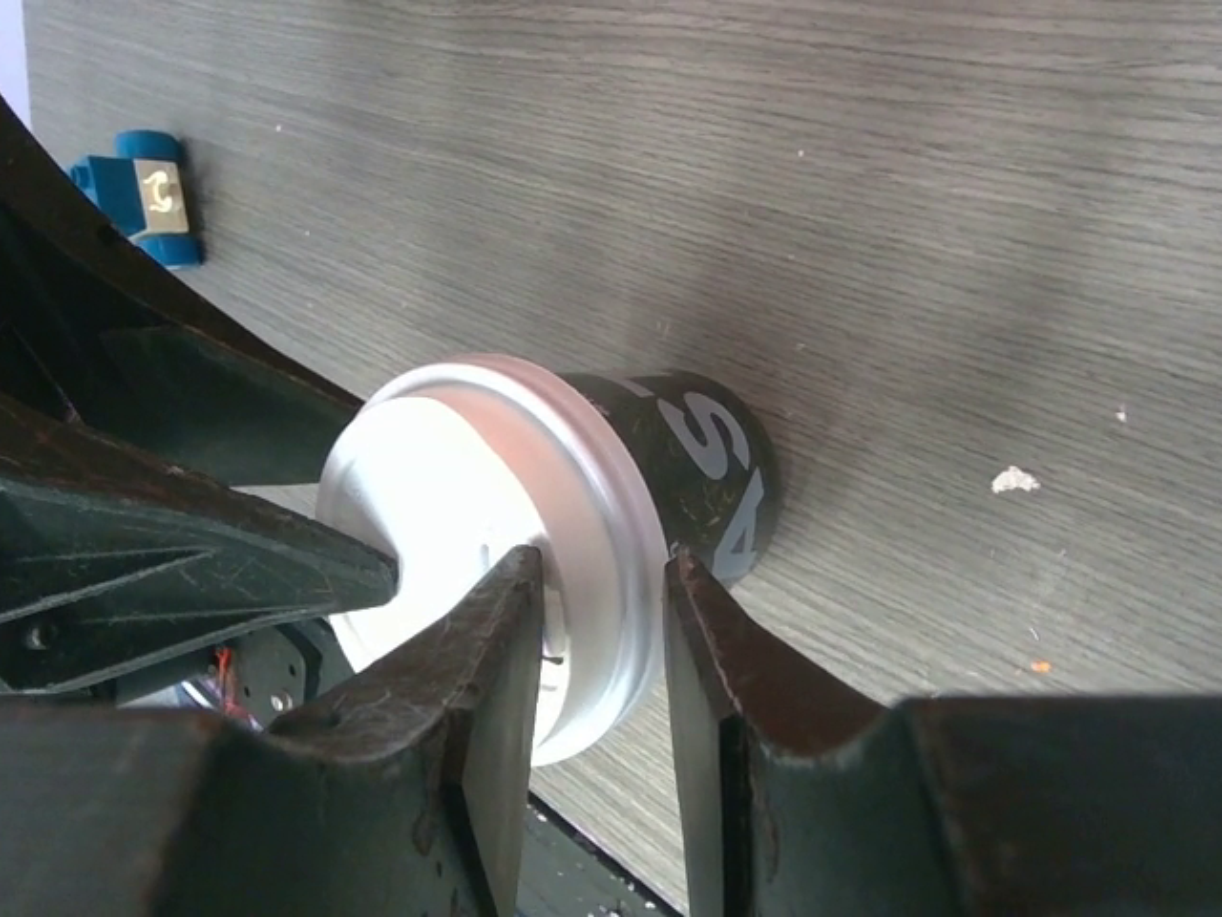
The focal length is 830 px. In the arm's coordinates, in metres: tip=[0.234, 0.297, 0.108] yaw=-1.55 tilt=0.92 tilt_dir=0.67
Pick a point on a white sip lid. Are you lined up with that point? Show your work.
White sip lid: pixel (478, 467)
Spot straight below the gripper: (601, 568)
Gap right in the picture ~ -0.022 m
Gap up in the picture ~ 0.017 m
Picture right, in the arm's axes = (cos(yaw), sin(yaw)) = (cos(-1.55), sin(-1.55)) = (0.021, -1.000)
Picture up, in the arm's axes = (-sin(yaw), cos(yaw)) = (1.000, 0.021)
Move = gap right * picture right + gap up * picture up = -0.022 * (0.021, -1.000) + 0.017 * (1.000, 0.021) = (0.017, 0.022) m
New position = tip + move = (0.234, 0.297) + (0.017, 0.022) = (0.251, 0.319) m
Distance to move = sqrt(0.017**2 + 0.022**2) = 0.028 m
Lined up (within 0.02 m)? 0.028 >= 0.02, so no
